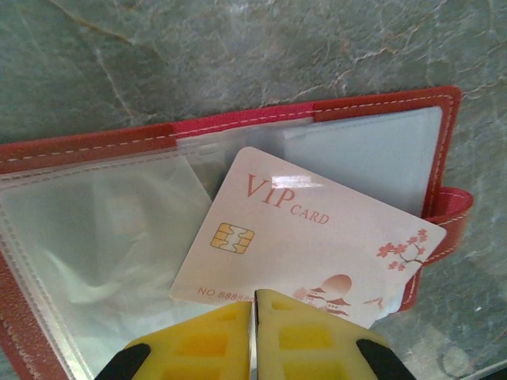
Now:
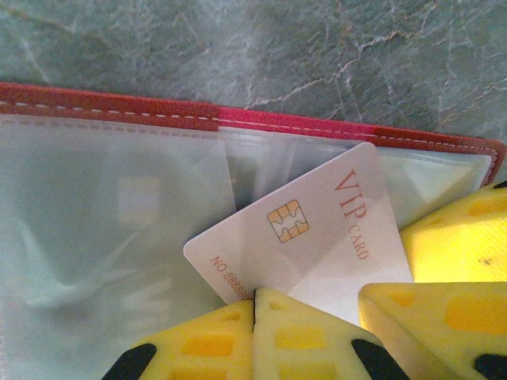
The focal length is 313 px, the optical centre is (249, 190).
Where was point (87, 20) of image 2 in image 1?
[144, 34]
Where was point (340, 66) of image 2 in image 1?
[337, 74]
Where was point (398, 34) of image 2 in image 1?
[385, 50]
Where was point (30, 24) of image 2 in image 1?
[103, 37]
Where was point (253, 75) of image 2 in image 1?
[268, 80]
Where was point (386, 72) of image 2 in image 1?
[375, 81]
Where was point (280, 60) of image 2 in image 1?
[290, 69]
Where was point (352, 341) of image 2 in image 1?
on the gripper
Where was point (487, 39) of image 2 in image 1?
[460, 56]
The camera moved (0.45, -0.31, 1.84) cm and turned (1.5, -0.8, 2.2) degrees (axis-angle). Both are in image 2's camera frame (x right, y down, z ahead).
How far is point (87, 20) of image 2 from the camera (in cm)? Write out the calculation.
Match in image 1: (144, 34)
Lens distortion: small
With the camera's turn undone = (144, 34) rotated by (-1.5, 0.8, -2.2) degrees = (144, 49)
Parallax in x = 144 - 87 = 57 px
Pixels from centre = 144 - 249 = -105 px
Depth = (focal length · move right - pixels from centre · move ahead) / parallax = (313 · 0.45 - (-105) · 1.84) / 57 = (140.85 - (-193.2)) / 57 = 334.05 / 57 = 5.9 cm
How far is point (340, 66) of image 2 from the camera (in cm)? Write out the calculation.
Match in image 1: (337, 74)
Lens distortion: small
With the camera's turn undone = (337, 74) rotated by (-1.5, 0.8, -2.2) degrees = (337, 79)
Parallax in y = 79 - 66 = 13 px
Pixels from centre = 79 - 190 = -111 px
Depth = (focal length · move down - pixels from centre · move ahead) / parallax = (313 · (-0.31) - (-111) · 1.84) / 13 = (-97.03 - (-204.24)) / 13 = 107.21 / 13 = 8.2 cm
